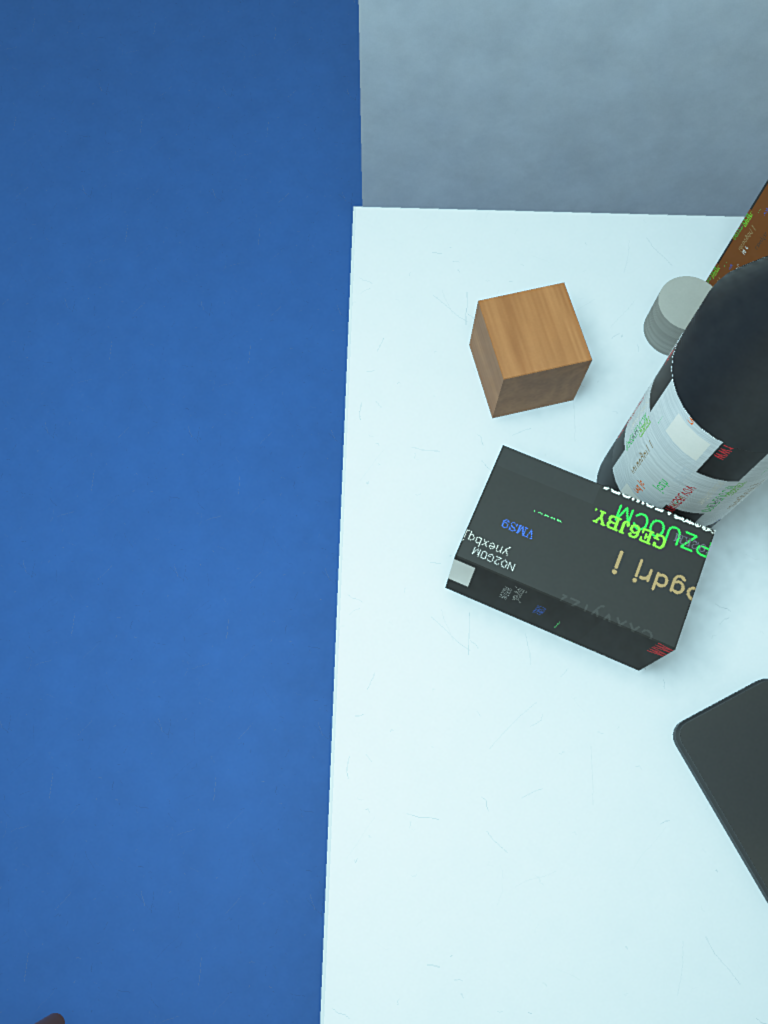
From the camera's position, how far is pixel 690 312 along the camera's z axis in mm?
562

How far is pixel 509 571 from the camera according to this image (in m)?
0.470

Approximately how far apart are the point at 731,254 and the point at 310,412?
3.015 ft

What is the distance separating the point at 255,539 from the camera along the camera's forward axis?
135.6 centimetres

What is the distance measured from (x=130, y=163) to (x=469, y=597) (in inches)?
52.21

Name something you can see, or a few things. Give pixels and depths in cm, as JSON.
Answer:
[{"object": "cube", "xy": [528, 349], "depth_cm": 52.9}]

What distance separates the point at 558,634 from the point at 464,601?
57 mm

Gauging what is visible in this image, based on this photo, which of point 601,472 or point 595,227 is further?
point 595,227

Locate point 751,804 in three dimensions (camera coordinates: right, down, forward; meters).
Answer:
(0.199, 0.158, 0.491)

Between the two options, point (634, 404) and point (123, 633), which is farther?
point (123, 633)

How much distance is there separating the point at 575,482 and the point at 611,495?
0.020 m

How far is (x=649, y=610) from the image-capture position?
1.523 ft

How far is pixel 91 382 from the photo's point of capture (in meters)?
1.438

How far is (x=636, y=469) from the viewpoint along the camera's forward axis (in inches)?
19.04

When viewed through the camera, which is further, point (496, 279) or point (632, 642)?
point (496, 279)

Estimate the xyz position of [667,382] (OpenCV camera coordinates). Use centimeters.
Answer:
(13.2, -6.0, 42.3)

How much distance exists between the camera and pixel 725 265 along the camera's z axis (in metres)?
0.578

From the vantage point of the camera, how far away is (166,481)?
1.384 meters
